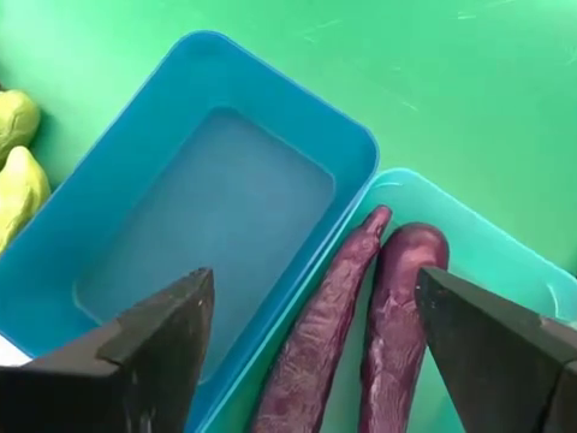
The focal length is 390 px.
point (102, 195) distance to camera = 22.6 centimeters
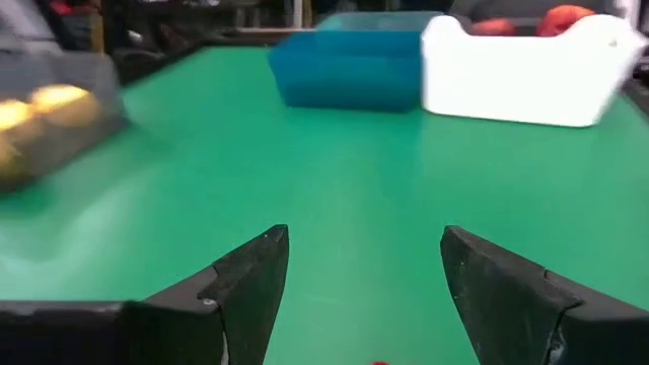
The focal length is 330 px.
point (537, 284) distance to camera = 6.7 centimeters
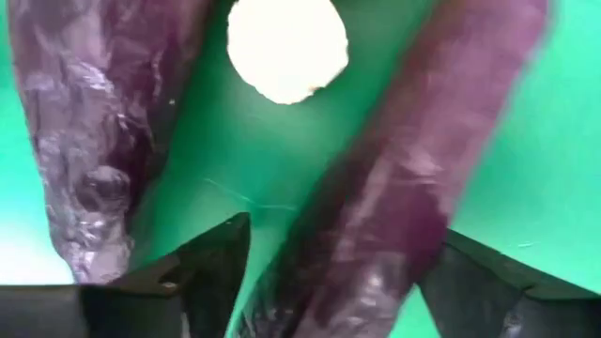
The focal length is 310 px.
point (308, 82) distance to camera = 7.8 centimeters
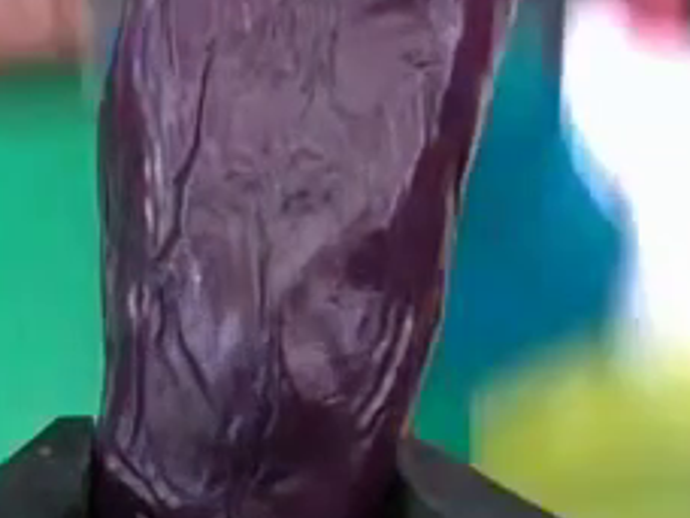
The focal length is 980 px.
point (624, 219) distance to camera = 40.4 centimeters
